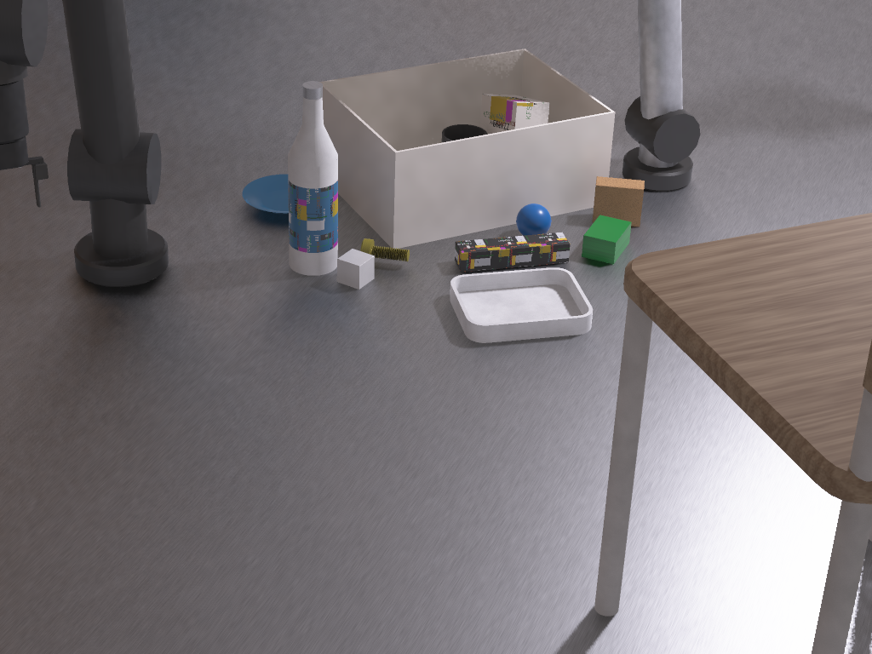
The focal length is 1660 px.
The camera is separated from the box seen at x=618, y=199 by 2.72 m.
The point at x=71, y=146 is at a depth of 2.44 m.
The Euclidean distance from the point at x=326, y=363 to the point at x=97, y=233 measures 0.44 m.
